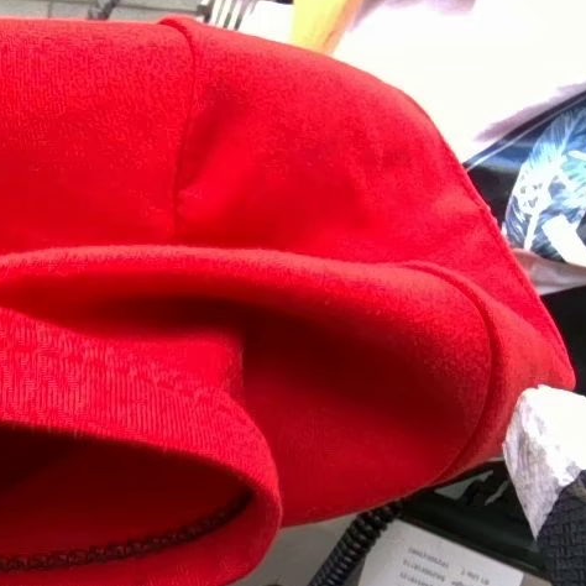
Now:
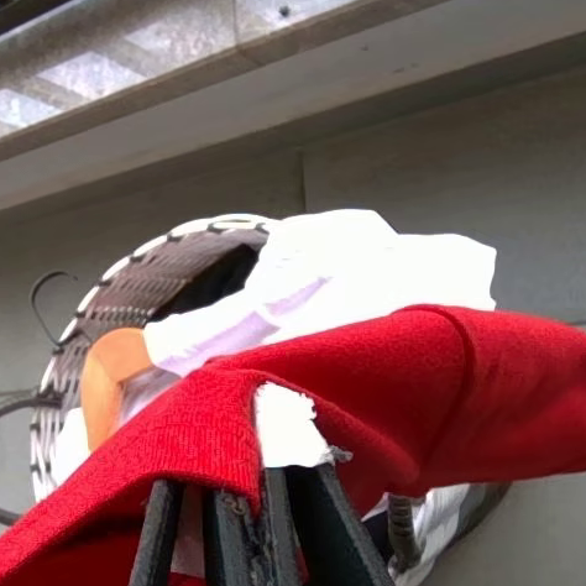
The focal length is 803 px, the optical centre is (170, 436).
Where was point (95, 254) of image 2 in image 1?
out of view
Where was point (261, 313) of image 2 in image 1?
out of view
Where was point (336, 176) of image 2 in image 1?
out of view
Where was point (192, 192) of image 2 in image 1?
out of view
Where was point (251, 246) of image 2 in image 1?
out of view
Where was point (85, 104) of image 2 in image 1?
out of view
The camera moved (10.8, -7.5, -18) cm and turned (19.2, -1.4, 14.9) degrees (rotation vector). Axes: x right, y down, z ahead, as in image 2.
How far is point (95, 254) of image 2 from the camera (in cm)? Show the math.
Match in image 1: out of view, so can't triangulate
Depth by eye ~ 108.7 cm
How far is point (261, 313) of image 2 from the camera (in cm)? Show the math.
Match in image 1: out of view, so can't triangulate
Depth by eye ~ 53.1 cm
